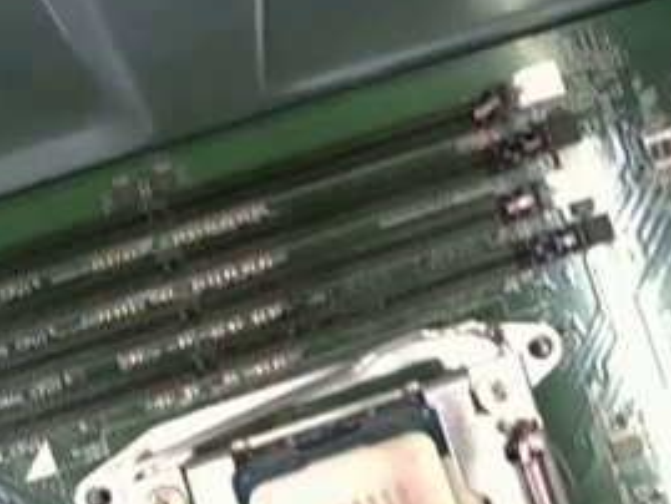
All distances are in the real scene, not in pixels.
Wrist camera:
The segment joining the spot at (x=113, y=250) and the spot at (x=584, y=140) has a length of 9.9 cm.
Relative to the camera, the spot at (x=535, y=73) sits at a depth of 19.2 cm.
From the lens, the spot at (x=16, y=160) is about 19.2 cm away.
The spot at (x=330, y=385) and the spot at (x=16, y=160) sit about 7.5 cm from each other.
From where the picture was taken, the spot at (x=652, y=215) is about 20.9 cm away.
